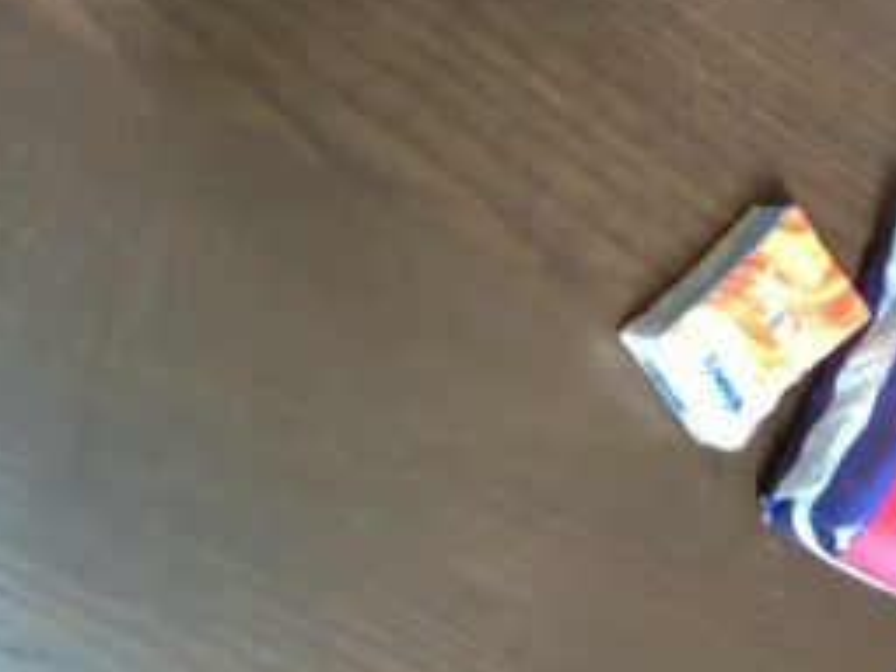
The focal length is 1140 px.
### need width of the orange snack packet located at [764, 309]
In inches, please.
My estimate is 1.9 inches.

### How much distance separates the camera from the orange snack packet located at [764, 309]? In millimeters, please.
Looks like 383 millimeters.

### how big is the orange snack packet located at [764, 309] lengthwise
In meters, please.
0.073 meters, roughly.

